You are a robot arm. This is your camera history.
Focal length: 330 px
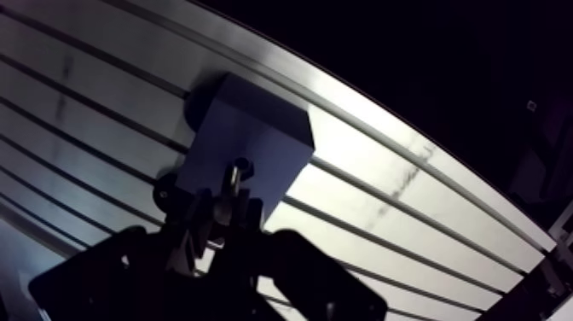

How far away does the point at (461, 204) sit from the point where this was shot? Approximately 325 mm.
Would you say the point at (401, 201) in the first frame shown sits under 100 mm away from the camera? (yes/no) No
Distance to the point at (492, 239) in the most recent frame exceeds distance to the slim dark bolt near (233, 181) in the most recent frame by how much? Estimated 162 mm.
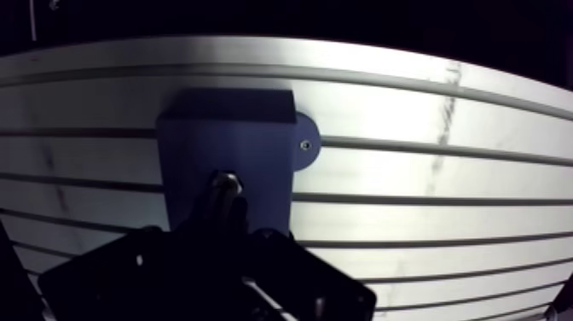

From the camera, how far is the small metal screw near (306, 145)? The camera is 236 mm from the small metal screw near (306, 145).
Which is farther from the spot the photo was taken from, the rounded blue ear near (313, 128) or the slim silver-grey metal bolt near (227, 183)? the rounded blue ear
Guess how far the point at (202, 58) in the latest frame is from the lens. 213 mm or so.
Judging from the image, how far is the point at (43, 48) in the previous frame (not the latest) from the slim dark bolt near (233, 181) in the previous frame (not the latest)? Around 239 mm.
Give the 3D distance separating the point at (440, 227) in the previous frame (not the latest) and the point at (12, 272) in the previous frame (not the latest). About 650 mm apart.
